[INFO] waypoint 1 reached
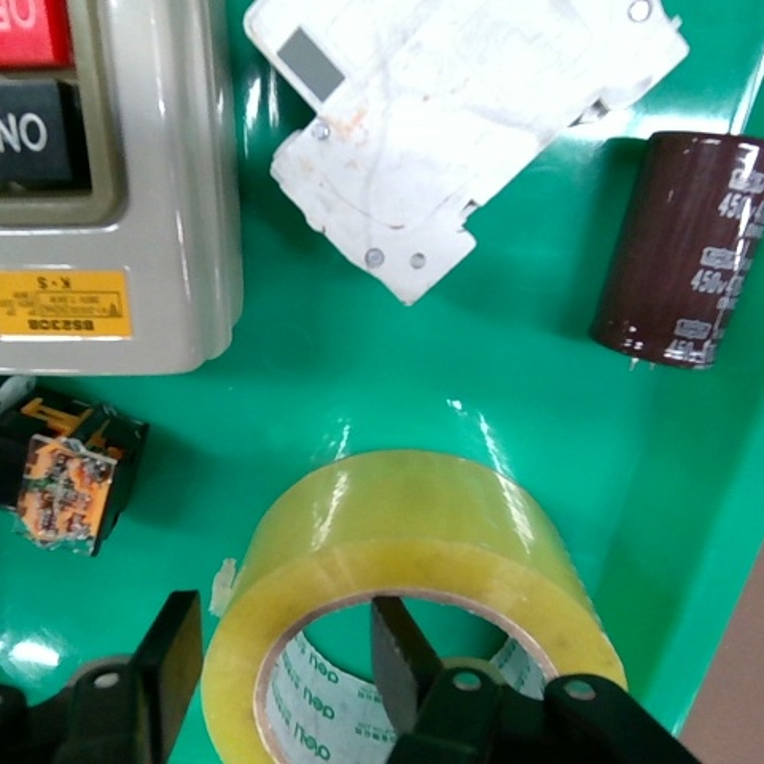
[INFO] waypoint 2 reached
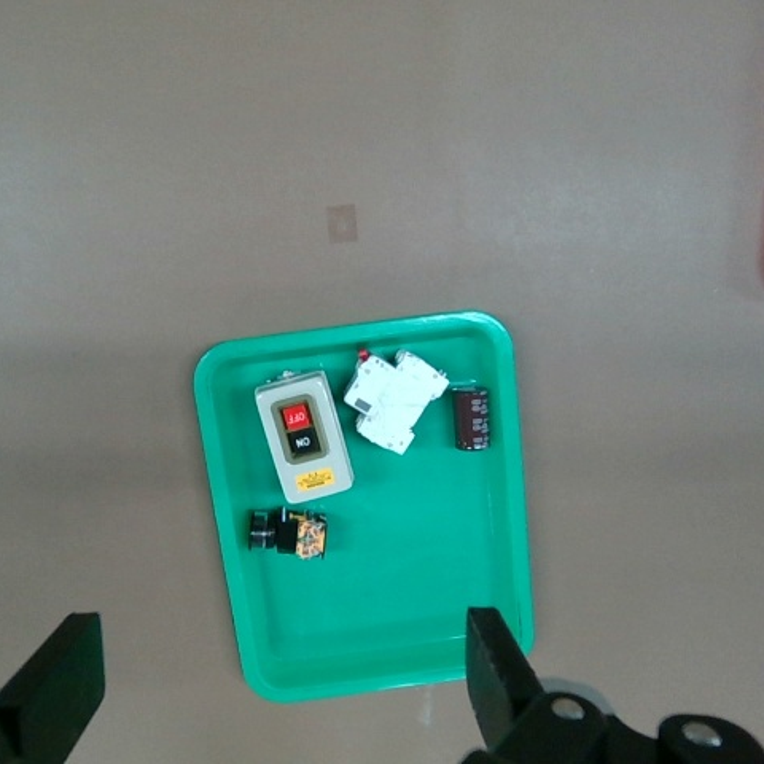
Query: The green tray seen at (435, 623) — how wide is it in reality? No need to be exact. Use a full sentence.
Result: Width-wise, the green tray seen at (435, 623) comes in at 26 cm.
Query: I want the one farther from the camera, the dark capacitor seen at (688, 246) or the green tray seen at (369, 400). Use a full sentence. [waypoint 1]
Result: Of the dark capacitor seen at (688, 246) and the green tray seen at (369, 400), the one farther from the camera is the green tray.
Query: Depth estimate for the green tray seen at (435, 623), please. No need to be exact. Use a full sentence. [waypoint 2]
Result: Seen from the camera, the green tray seen at (435, 623) lies at a depth of 58 cm.
